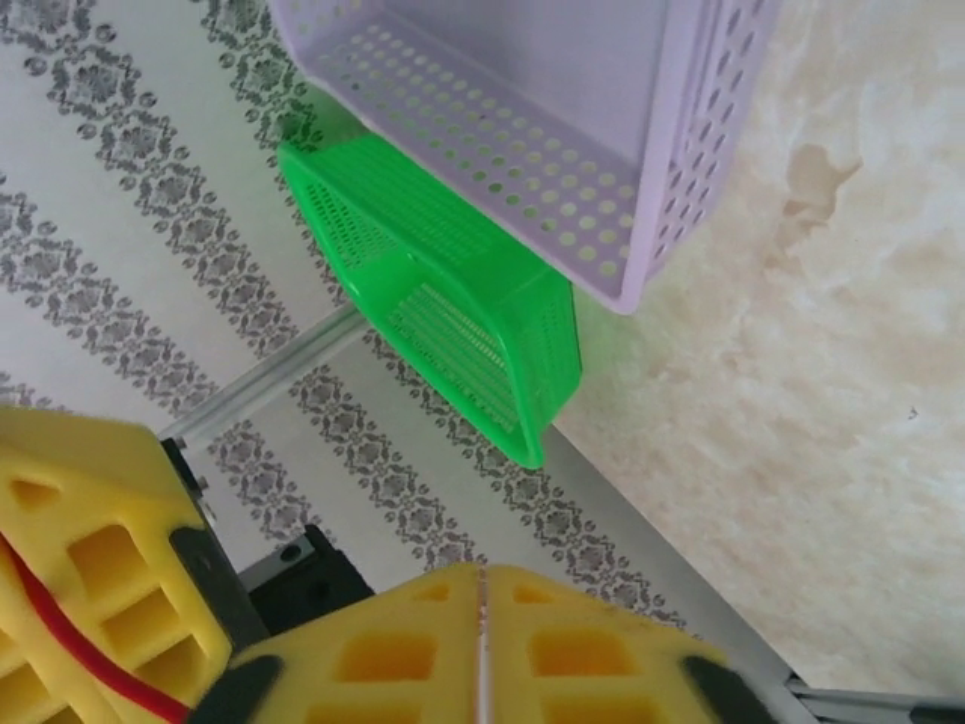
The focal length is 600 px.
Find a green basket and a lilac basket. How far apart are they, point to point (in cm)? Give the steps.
Green basket: at (441, 297), depth ~ 73.7 cm
Lilac basket: at (581, 119), depth ~ 34.9 cm
Offset across the image ~ 12.5 cm
Depth offset = 73.7 - 34.9 = 38.8 cm
Straight-line distance = sqrt(offset across the image**2 + depth offset**2) = sqrt(12.5**2 + 38.8**2) = 40.8 cm
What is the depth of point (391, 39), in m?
0.429
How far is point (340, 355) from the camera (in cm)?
89.1
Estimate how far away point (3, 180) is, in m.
0.474
